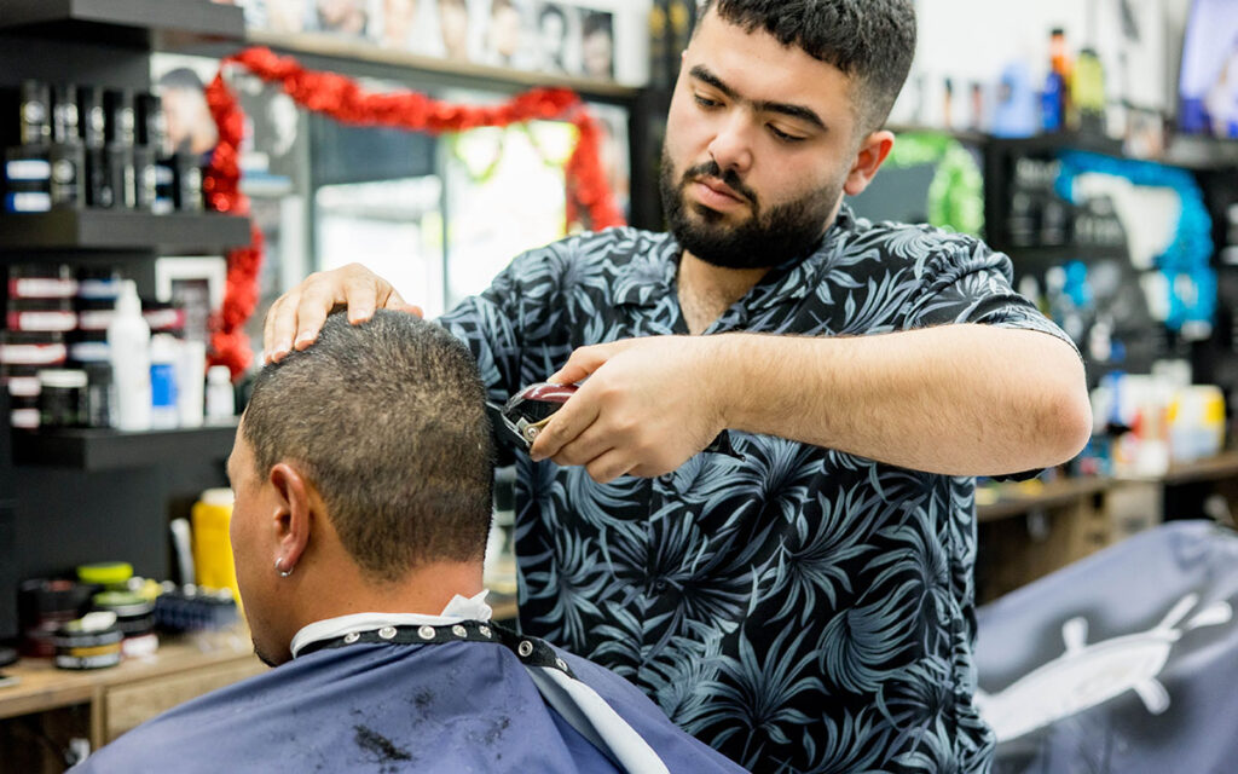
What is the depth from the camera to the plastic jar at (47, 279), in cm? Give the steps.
Edges: (8, 283), (77, 281)
Physical span across the view ≈ 13.5 cm
Span in pixels = √((77 - 8)² + (283 - 281)²) = 69 px
Focal length ≈ 1330 px
Distance from the camera = focal length · physical span / span in pixels = 1330 · 13.5 / 69 = 260.2 cm
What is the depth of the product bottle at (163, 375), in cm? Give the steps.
Edges: (164, 333), (163, 428)
Physical span across the view ≈ 19.3 cm
Span in pixels = √((164 - 163)² + (428 - 333)²) = 95 px
Distance from the camera = focal length · physical span / span in pixels = 1330 · 19.3 / 95 = 270.2 cm
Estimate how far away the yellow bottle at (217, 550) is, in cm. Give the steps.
Edges: (211, 489), (215, 591)
Physical span across the view ≈ 23.2 cm
Span in pixels = √((215 - 211)² + (591 - 489)²) = 102 px
Distance from the camera = focal length · physical span / span in pixels = 1330 · 23.2 / 102 = 302.5 cm
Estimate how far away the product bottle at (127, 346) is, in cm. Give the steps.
Edges: (127, 280), (131, 431)
Physical span across the view ≈ 30.0 cm
Span in pixels = √((131 - 127)² + (431 - 280)²) = 151 px
Distance from the camera = focal length · physical span / span in pixels = 1330 · 30.0 / 151 = 264.2 cm
